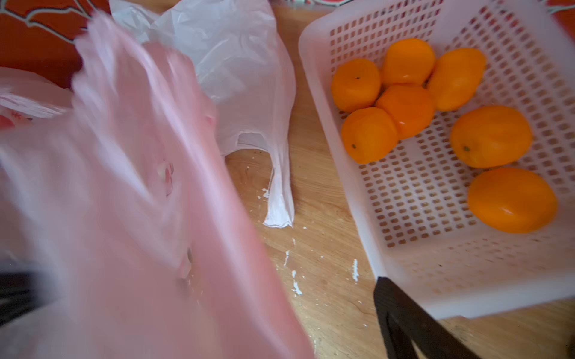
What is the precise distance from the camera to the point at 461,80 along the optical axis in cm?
26.0

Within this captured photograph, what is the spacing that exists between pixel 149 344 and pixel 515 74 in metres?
0.425

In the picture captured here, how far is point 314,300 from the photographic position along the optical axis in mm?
298

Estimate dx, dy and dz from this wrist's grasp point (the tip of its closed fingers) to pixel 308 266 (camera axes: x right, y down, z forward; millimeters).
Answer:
(42, 80, 214)

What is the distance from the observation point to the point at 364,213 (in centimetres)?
21.2

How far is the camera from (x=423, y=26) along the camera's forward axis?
310mm

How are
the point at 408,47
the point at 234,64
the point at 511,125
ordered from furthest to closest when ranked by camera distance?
the point at 234,64 > the point at 408,47 > the point at 511,125

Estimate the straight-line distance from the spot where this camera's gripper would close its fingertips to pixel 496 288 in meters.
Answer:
0.217

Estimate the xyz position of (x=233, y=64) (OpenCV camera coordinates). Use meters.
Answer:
(-0.087, -0.188, 0.368)

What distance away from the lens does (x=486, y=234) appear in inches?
10.31

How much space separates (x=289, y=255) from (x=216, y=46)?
37.0 centimetres

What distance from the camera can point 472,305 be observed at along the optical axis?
181 mm

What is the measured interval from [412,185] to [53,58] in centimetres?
83.0

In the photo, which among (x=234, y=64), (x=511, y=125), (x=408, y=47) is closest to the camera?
(x=511, y=125)

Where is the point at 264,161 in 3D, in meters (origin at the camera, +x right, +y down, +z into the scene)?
(-0.031, -0.022, 0.360)

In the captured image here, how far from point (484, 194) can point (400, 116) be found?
0.134m

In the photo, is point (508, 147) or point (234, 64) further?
point (234, 64)

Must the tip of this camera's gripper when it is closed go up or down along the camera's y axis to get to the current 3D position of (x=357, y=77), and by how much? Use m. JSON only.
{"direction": "up", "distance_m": 0.186}

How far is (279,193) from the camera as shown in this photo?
319 millimetres

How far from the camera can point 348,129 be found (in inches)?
11.05

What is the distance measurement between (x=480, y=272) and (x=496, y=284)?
0.066 ft

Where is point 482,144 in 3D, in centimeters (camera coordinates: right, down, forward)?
(24.7, -3.5, 24.6)

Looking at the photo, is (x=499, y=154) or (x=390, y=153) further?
(x=390, y=153)

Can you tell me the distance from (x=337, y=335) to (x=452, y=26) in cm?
45.7

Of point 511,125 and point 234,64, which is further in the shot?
point 234,64

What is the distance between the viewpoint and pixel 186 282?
0.102 meters

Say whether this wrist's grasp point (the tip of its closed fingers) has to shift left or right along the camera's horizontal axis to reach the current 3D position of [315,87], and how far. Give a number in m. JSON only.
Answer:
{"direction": "right", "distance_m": 0.042}
